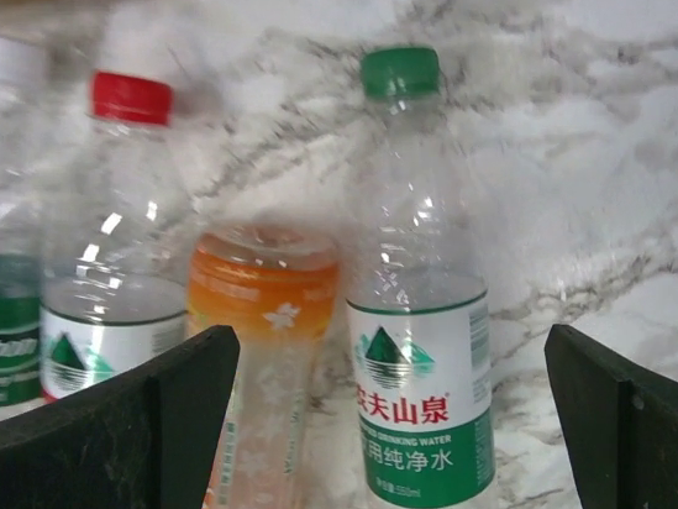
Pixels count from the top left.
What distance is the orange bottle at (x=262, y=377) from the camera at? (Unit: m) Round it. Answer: Maybe 0.23 metres.
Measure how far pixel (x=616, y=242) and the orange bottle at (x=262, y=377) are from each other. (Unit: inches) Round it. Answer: My estimate is 7 inches.
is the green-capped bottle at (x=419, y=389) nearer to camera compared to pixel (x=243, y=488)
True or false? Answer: True.
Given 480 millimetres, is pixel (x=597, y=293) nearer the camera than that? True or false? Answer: True.
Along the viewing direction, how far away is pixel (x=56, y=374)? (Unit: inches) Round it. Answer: 10 inches.
